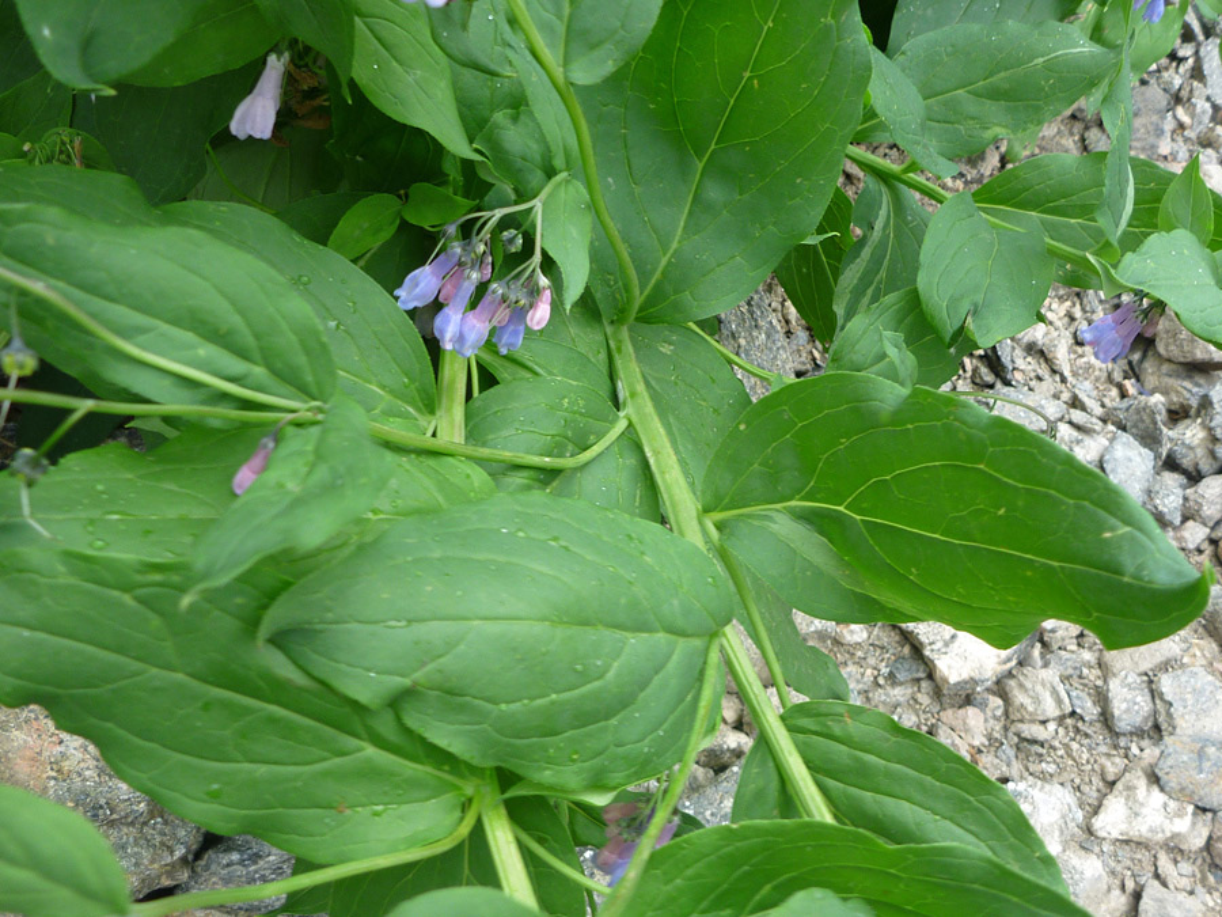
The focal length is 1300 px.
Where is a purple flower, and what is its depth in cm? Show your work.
Position in the image: (261, 102)
Opposite edges: (243, 139), (283, 55)
Apparent size = sqrt((283 - 243)^2 + (139 - 55)^2) = 93 px
Real size ≈ 1.6 cm
Distance from the camera = focal length * real size / apparent size = 1300 * 1.6 / 93 = 22.4 cm
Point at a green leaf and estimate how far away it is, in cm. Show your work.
Position in the image: (531, 616)
Opposite edges: (270, 612), (702, 652)
Apparent size = sqrt((702 - 270)^2 + (652 - 612)^2) = 434 px
Real size ≈ 6.5 cm
Distance from the camera = focal length * real size / apparent size = 1300 * 6.5 / 434 = 19.5 cm
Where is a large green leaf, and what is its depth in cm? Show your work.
Position in the image: (940, 516)
Opposite edges: (716, 455), (1205, 590)
Apparent size = sqrt((1205 - 716)^2 + (590 - 455)^2) = 507 px
Real size ≈ 8.7 cm
Distance from the camera = focal length * real size / apparent size = 1300 * 8.7 / 507 = 22.3 cm
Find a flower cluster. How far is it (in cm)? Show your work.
Position in the image: (492, 306)
Opposite edges: (402, 283), (550, 309)
Apparent size = sqrt((550 - 402)^2 + (309 - 283)^2) = 150 px
Real size ≈ 2.7 cm
Distance from the camera = focal length * real size / apparent size = 1300 * 2.7 / 150 = 23.4 cm
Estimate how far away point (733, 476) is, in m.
0.245
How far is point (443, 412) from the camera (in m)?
0.241
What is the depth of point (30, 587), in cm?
17.7
